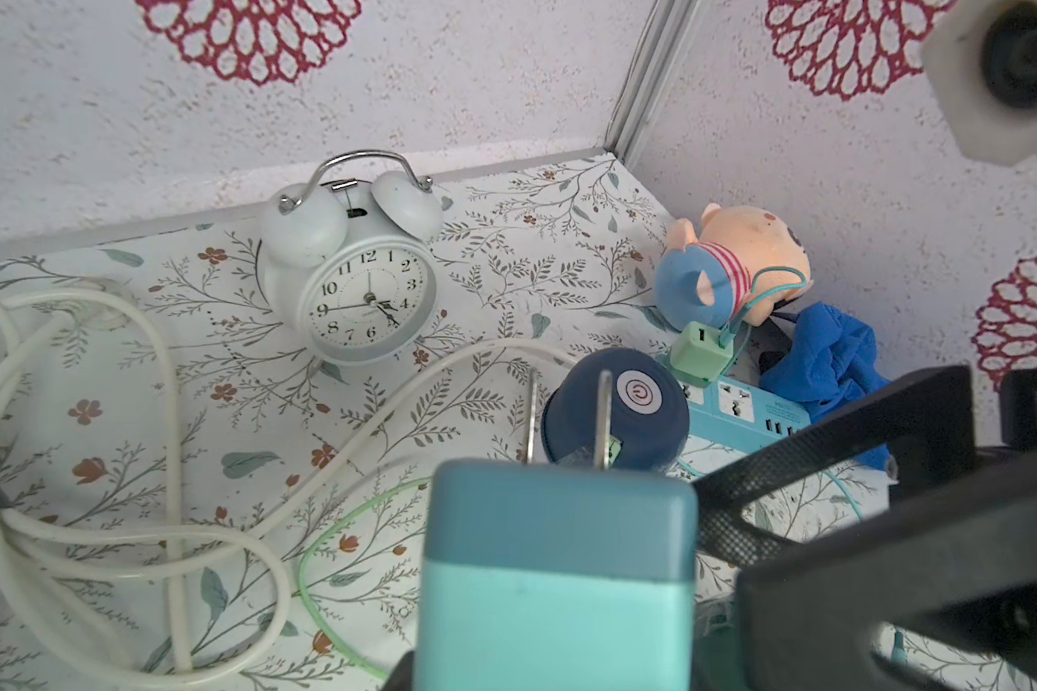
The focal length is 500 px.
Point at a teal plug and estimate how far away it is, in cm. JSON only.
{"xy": [559, 605], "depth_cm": 7.2}
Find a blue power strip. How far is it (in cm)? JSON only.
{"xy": [750, 411], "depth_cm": 43.8}
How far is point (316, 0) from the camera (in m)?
0.381
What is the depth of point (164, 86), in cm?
36.2
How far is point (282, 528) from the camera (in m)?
0.306
